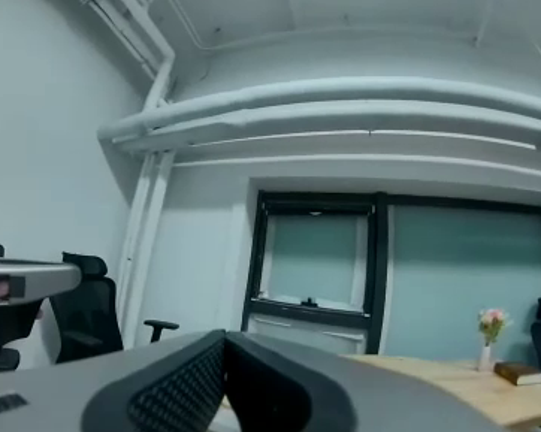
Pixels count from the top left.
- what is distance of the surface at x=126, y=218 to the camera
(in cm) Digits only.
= 170.0
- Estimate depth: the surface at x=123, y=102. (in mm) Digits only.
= 1581
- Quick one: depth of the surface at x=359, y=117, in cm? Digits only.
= 117.5
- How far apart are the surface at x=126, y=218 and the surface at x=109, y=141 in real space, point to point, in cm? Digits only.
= 67.6
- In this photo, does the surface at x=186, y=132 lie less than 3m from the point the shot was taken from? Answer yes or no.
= yes
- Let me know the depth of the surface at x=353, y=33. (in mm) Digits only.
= 1648
